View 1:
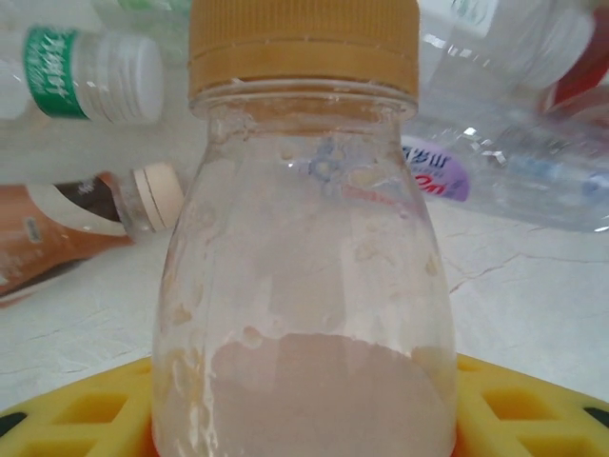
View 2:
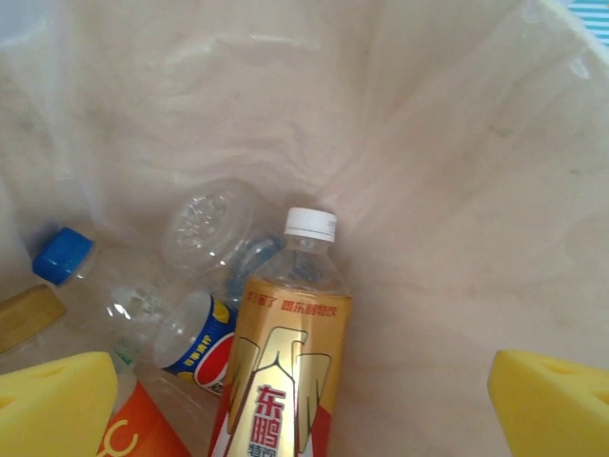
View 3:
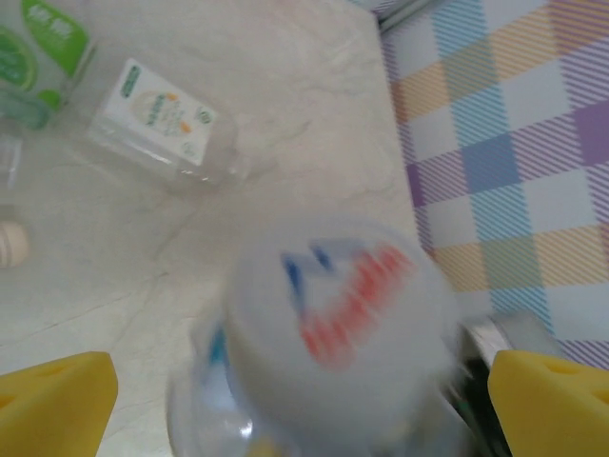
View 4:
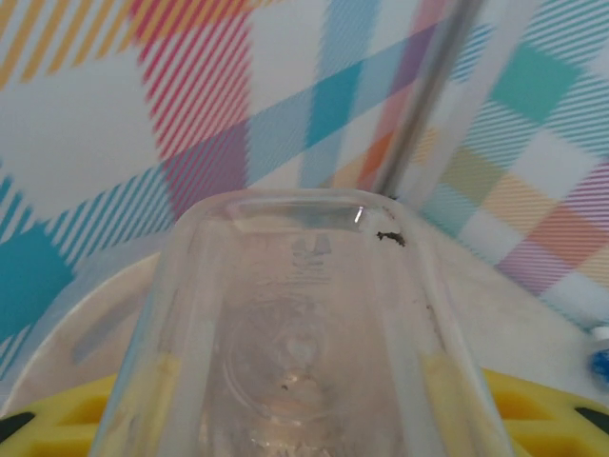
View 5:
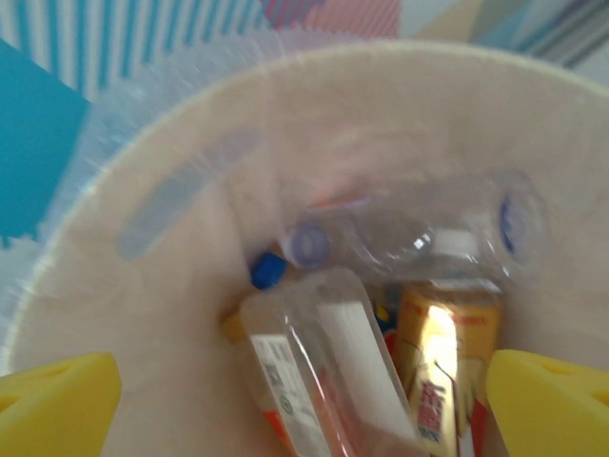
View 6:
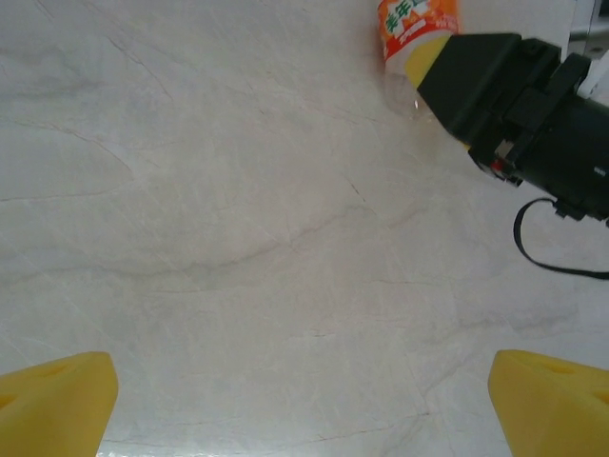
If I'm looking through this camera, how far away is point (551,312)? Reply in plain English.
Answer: From the viewpoint of this photo, point (551,312) is 367 mm away.
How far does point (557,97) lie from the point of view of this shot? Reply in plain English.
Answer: Seen from the camera, point (557,97) lies at a depth of 187 mm.
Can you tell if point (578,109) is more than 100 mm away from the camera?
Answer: Yes
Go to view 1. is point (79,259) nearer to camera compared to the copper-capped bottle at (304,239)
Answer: No
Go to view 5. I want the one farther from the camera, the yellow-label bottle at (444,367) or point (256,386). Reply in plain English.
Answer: Between the yellow-label bottle at (444,367) and point (256,386), the one lying at greater depth is point (256,386).
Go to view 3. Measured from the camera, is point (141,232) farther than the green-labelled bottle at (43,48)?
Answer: Yes
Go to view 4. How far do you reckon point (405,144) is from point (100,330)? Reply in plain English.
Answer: A straight line from point (405,144) to point (100,330) would be 576 mm long.
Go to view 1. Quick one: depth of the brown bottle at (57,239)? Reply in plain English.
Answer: The camera sees the brown bottle at (57,239) at a depth of 159 mm.
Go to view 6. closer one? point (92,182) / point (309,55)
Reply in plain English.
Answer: Depth-wise, of point (92,182) and point (309,55), the nearer is point (92,182).
